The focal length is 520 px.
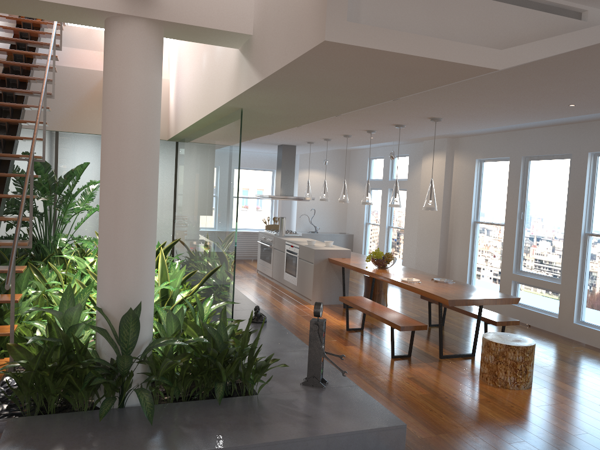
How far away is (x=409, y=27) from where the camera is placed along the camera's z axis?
2.35 metres

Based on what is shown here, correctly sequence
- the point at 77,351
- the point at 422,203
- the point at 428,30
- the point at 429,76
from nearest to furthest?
the point at 428,30, the point at 429,76, the point at 77,351, the point at 422,203

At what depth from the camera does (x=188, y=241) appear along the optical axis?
19.8 ft

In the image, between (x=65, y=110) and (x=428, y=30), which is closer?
(x=428, y=30)

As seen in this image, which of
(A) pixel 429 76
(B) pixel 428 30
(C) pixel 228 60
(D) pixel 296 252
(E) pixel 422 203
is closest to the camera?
(B) pixel 428 30

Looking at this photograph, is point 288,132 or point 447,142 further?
point 447,142

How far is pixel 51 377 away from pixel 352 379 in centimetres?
264

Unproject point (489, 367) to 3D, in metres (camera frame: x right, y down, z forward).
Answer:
(1.73, 1.30, 4.74)

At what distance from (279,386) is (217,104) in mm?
2147

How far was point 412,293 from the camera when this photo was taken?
29.8 feet

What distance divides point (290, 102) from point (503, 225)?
5313 millimetres

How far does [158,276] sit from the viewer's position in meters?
4.09

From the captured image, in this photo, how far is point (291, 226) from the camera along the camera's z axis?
40.7 feet

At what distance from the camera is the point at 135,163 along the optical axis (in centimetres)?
293

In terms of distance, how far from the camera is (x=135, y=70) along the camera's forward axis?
2.89m

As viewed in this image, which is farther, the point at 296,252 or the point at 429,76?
the point at 296,252

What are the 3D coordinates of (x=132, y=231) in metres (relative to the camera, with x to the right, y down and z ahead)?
(-0.95, 0.03, 2.96)

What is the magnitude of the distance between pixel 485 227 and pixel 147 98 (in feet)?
21.3

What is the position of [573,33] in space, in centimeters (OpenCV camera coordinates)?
(133, -93, 252)

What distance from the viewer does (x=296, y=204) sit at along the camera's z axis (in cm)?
1215

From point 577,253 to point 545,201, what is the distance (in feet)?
2.98

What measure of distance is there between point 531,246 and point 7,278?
6.54 m

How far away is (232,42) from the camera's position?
10.7ft
